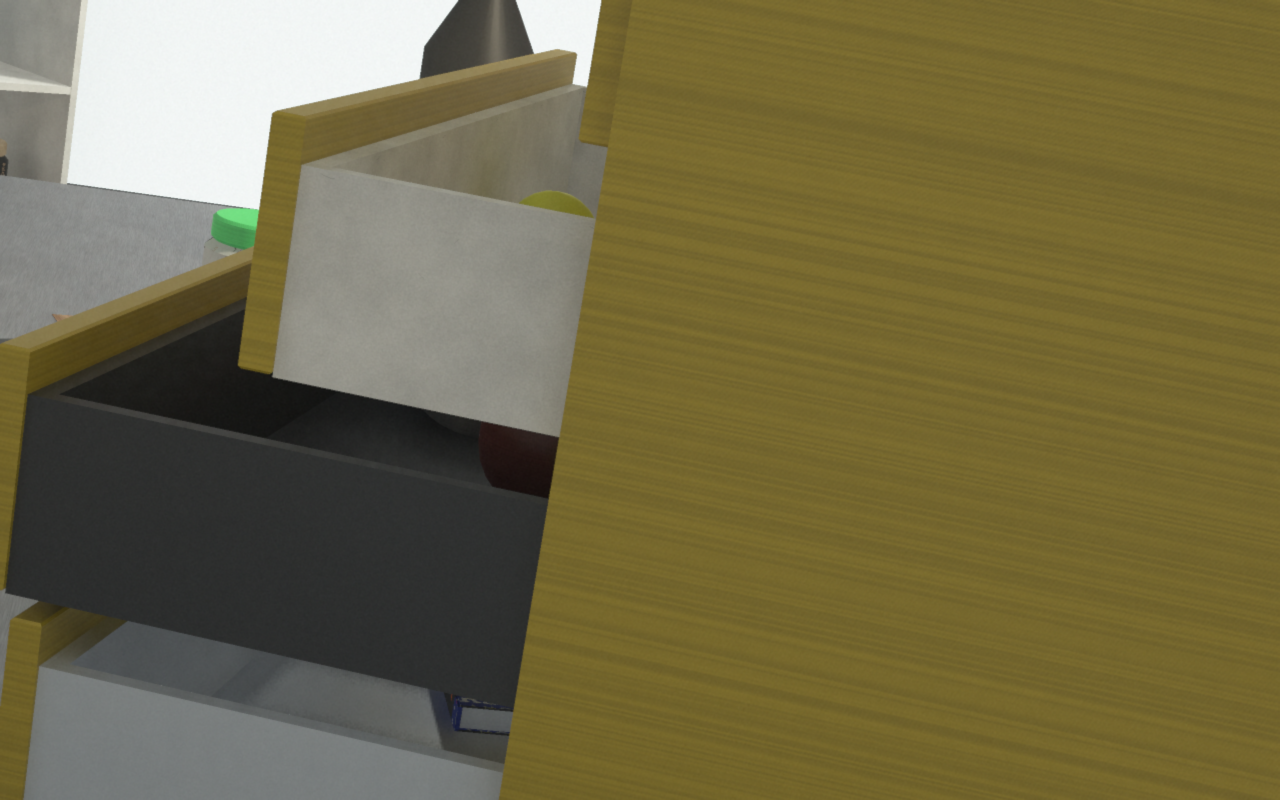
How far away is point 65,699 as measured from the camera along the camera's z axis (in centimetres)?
82.2

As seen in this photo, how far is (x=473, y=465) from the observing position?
3.545 ft

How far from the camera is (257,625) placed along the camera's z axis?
0.803 meters

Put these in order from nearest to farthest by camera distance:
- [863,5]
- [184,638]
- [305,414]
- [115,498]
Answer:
1. [863,5]
2. [115,498]
3. [184,638]
4. [305,414]

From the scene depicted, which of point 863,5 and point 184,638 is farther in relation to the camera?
point 184,638

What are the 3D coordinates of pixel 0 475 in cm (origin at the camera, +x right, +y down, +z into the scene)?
(-22.5, 2.7, 80.7)

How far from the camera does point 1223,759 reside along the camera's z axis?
0.743 metres

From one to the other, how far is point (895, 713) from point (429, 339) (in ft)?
0.653

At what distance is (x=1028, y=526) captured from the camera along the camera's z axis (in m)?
0.739

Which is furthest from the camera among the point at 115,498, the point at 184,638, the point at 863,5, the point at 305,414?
the point at 305,414

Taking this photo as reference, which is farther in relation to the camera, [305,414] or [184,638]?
[305,414]

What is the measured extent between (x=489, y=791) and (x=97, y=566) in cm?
15.9

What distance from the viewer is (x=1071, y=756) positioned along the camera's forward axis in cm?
75.1

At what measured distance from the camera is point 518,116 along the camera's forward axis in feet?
3.454

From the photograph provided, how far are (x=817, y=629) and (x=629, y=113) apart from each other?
7.08 inches

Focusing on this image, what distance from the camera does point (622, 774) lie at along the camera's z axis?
77.9 cm

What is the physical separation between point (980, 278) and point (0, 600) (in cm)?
57.7

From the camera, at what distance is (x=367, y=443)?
3.565 feet

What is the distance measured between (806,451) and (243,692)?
0.374 meters

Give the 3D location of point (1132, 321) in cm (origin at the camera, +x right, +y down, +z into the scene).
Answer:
(15.5, -2.5, 72.1)

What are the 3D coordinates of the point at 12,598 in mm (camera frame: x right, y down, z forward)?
(-303, 96, 1109)

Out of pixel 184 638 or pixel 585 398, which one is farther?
pixel 184 638

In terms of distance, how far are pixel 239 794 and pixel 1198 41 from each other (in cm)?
41.7
